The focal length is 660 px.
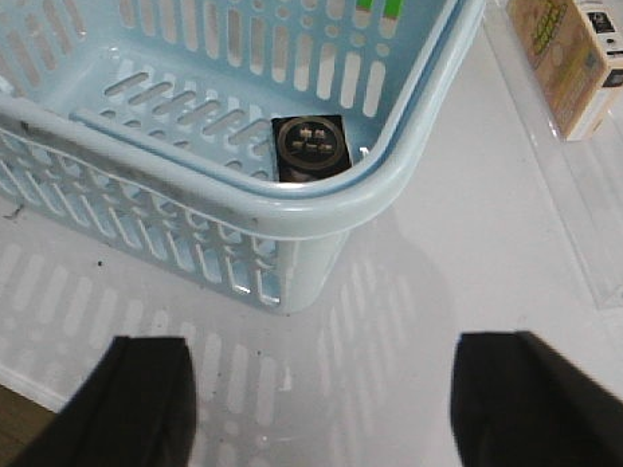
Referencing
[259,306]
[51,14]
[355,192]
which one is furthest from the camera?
[51,14]

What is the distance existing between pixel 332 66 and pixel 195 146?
0.12m

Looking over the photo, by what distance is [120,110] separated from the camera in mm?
511

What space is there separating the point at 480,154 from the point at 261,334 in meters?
0.23

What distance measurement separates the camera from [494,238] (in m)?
0.48

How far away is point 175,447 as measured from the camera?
0.333ft

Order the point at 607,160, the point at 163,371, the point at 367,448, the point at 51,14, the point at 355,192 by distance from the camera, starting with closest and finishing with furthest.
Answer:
1. the point at 163,371
2. the point at 355,192
3. the point at 367,448
4. the point at 51,14
5. the point at 607,160

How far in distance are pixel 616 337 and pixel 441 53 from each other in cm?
24.7

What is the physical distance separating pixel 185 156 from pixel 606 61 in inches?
12.84

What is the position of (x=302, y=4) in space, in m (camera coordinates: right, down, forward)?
(-0.006, -0.155, 0.441)

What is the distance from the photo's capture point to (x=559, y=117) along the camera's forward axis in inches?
20.63

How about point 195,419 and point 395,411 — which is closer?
point 195,419

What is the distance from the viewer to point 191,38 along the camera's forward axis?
20.31 inches

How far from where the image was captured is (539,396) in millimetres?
99

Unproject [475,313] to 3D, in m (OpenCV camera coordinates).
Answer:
(0.111, 0.054, 0.451)

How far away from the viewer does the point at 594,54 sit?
0.47m

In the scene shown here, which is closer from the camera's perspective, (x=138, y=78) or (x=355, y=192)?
(x=355, y=192)

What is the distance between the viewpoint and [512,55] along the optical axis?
0.57 meters

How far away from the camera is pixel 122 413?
0.09 metres

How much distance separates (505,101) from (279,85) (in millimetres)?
191

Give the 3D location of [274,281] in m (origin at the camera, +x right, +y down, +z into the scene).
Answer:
(-0.022, 0.028, 0.393)

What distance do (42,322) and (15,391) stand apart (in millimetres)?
44

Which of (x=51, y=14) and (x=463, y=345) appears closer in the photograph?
(x=463, y=345)
